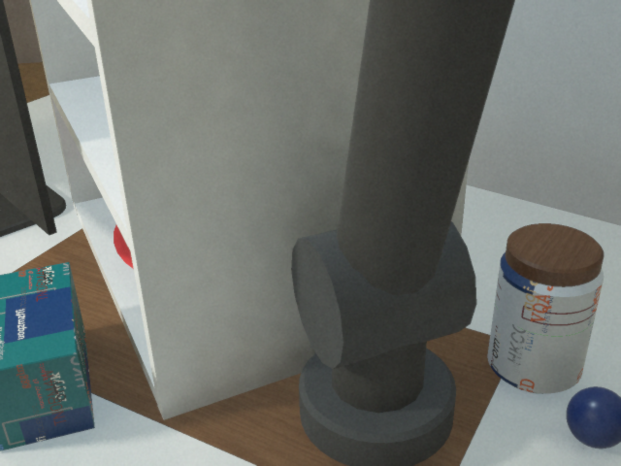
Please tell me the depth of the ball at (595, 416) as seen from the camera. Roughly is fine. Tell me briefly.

It's about 20 inches away.

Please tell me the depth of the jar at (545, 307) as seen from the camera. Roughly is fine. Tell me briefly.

It's about 20 inches away.

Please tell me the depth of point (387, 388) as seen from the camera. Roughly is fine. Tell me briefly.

It's about 19 inches away.

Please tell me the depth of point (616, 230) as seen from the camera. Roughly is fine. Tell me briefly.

It's about 31 inches away.

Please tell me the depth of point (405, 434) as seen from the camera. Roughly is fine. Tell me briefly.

It's about 19 inches away.

